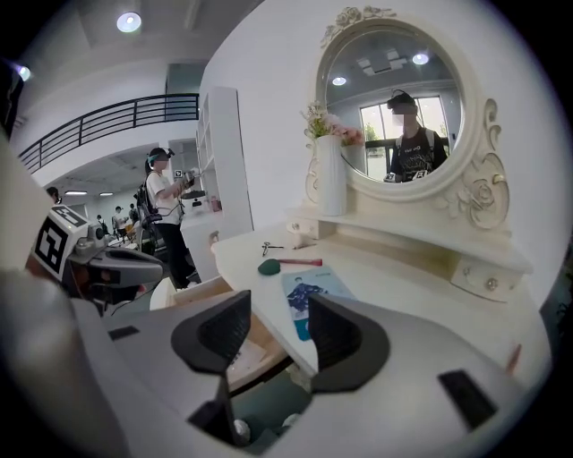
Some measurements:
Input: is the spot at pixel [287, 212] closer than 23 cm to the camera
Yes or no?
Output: no
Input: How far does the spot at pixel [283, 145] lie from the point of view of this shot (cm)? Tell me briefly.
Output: I'd say 63.0 cm.
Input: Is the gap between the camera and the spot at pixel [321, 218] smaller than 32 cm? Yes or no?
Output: no
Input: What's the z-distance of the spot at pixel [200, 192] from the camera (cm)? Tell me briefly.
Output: 211.3 cm from the camera.
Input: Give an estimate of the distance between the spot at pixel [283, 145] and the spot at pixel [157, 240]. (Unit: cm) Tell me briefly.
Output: Straight line: 229.3 cm.
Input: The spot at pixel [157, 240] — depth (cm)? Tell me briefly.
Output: 167.4 cm or so.
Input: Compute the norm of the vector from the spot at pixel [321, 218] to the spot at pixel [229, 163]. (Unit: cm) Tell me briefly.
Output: 94.4 cm
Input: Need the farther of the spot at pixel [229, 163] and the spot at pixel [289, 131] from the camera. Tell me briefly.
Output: Probably the spot at pixel [229, 163].
